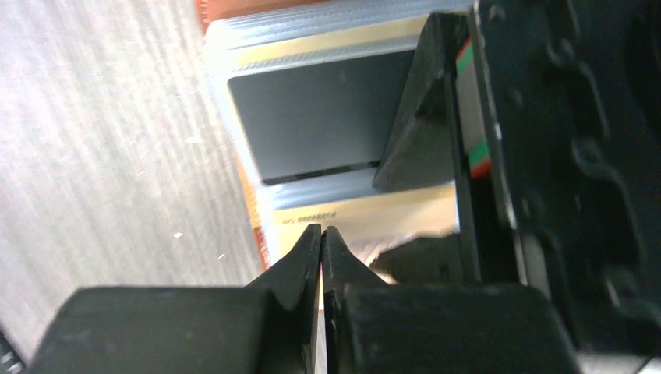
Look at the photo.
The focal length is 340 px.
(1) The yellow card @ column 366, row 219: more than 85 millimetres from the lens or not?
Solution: Yes
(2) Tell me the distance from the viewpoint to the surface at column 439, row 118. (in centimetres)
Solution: About 9.7 centimetres
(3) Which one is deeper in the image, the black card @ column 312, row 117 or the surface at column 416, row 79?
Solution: The black card @ column 312, row 117
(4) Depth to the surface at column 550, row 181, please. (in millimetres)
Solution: About 58 millimetres
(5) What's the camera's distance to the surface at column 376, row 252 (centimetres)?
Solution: About 16.3 centimetres
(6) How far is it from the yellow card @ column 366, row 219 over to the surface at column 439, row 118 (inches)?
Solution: About 2.6 inches
